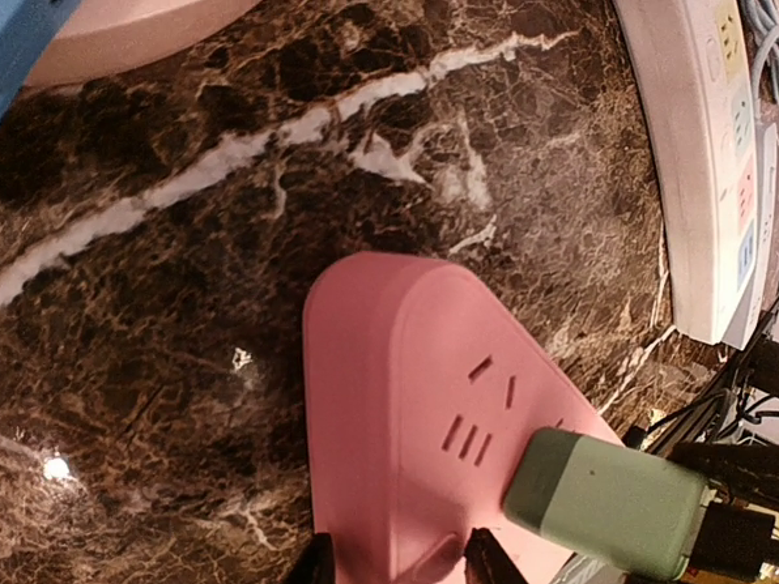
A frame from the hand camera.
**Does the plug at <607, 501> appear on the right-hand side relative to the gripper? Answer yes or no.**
Yes

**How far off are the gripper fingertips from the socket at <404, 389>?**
~4.4 centimetres

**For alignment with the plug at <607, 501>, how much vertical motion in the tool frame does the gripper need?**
1.7 centimetres up

